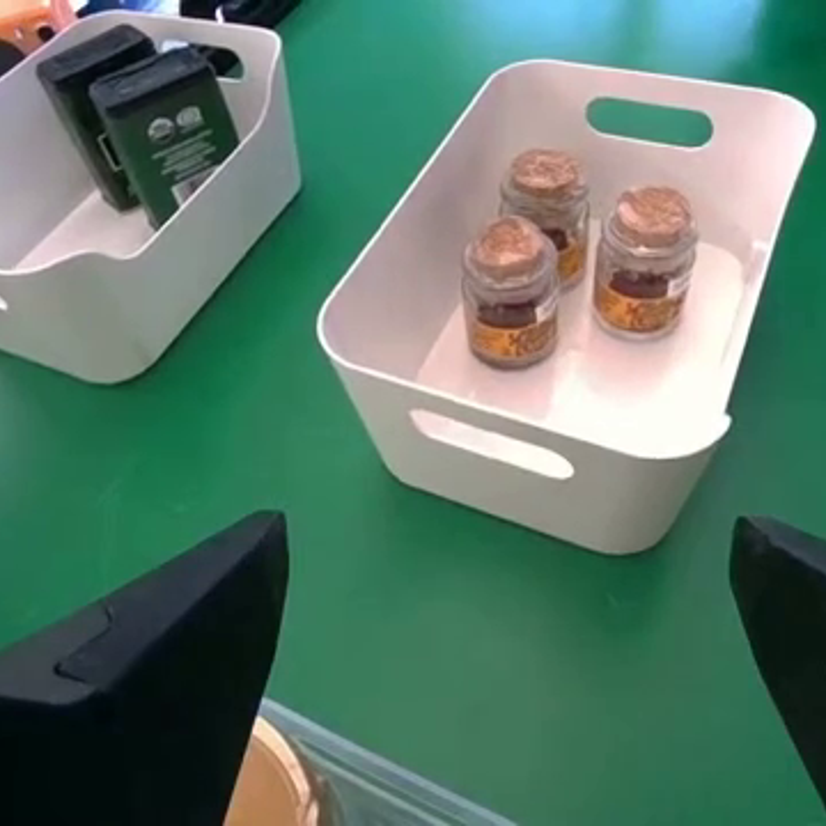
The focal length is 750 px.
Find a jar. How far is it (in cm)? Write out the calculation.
Pixel: (512, 285)
Edge pixels: (510, 216), (510, 368)
Span in the image = 368 - 216 = 152 px
True span ≈ 6.4 cm
Depth = focal length * true span / span in the image = 750 * 6.4 / 152 = 31.6 cm
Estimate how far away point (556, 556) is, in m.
0.285
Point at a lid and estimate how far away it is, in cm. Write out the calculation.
Pixel: (650, 219)
Edge pixels: (613, 216), (691, 216)
Span in the image = 691 - 613 = 78 px
True span ≈ 3.1 cm
Depth = focal length * true span / span in the image = 750 * 3.1 / 78 = 29.8 cm
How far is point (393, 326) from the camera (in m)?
0.307
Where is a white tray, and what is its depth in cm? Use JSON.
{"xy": [567, 443], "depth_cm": 22.3}
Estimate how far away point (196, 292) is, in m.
0.377
